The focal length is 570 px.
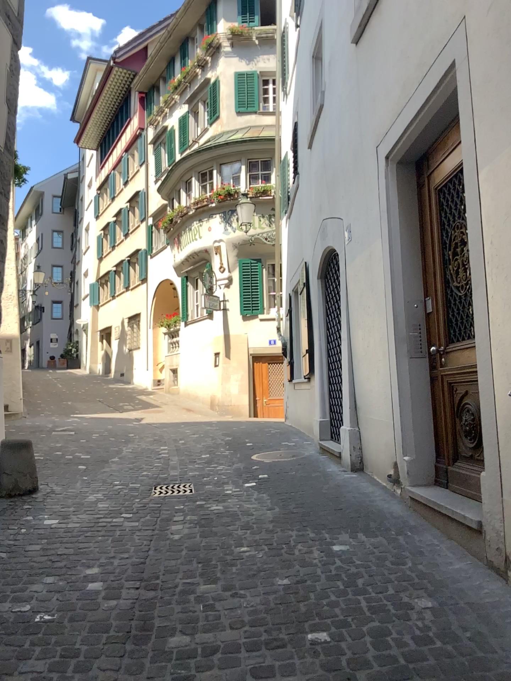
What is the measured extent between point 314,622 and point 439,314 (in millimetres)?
2421

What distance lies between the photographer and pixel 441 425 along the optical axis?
4.14m

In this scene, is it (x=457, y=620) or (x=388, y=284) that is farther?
(x=388, y=284)

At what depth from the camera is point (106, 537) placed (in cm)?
380

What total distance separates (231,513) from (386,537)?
4.13 ft

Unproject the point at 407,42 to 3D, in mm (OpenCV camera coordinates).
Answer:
(1078, -2119, 4062)

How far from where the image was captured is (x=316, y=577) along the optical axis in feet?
10.0

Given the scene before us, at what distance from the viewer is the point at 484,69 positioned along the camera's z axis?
9.53ft

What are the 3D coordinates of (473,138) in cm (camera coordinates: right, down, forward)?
(116, -107, 303)

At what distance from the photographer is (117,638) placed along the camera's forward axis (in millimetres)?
2486

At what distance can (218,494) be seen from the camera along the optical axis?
491cm

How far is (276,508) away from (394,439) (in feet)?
3.63

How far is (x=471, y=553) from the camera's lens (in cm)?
323

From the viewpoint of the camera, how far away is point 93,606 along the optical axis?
2795mm

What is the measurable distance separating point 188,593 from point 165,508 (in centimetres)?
164

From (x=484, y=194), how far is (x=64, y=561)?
312cm

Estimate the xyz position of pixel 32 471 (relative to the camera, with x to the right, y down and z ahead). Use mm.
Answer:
(-1936, 1141, 4891)

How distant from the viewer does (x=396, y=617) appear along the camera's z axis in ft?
8.41

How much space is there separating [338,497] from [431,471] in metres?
0.78
